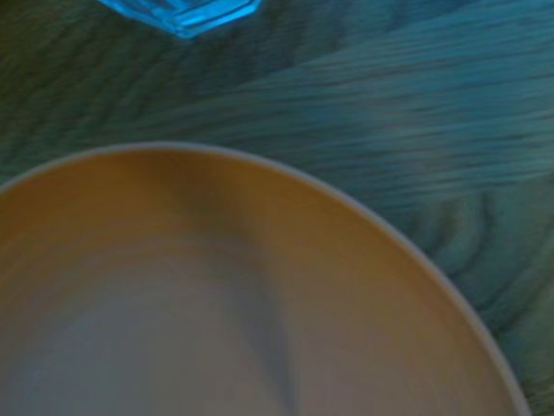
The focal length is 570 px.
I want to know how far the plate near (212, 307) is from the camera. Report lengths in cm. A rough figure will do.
About 18 centimetres.
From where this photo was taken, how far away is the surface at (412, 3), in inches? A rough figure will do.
About 6 inches.
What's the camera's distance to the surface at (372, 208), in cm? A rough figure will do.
About 16 centimetres.
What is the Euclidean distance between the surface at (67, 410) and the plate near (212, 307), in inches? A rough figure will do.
About 2 inches.
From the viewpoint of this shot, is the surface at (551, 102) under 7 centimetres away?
No.
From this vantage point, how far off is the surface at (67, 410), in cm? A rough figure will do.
About 18 centimetres.
